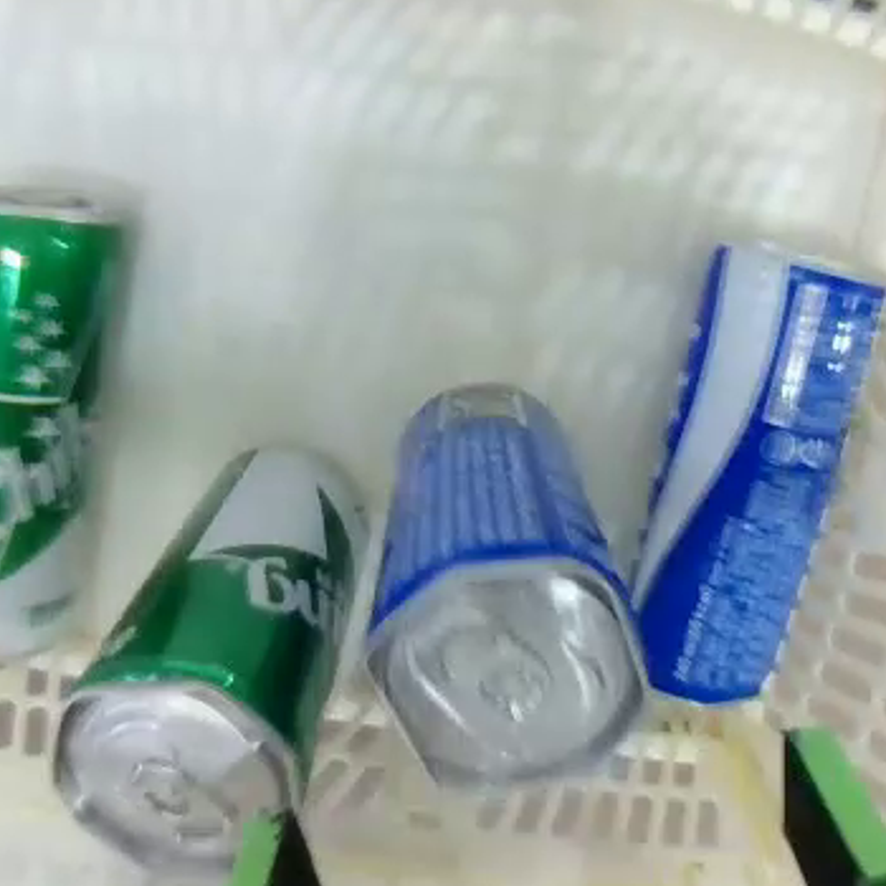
Could you tell me the width of the blue-and-white can at [760, 469] in cm? Use a full sentence.
Answer:
The blue-and-white can at [760, 469] is approximately 4.8 centimetres in width.
Which is nearer to us in this shot, the blue can at [494, 583] or the blue-and-white can at [760, 469]? Use a full sentence.
Answer:
In the depth comparison of the blue can at [494, 583] and the blue-and-white can at [760, 469], the closer one is the blue can.
Between the blue-and-white can at [760, 469] and the green can at [13, 424], what's the distance in cm? Use a full sentence.
Answer:
The Euclidean distance from the blue-and-white can at [760, 469] to the green can at [13, 424] measures 20.4 centimetres.
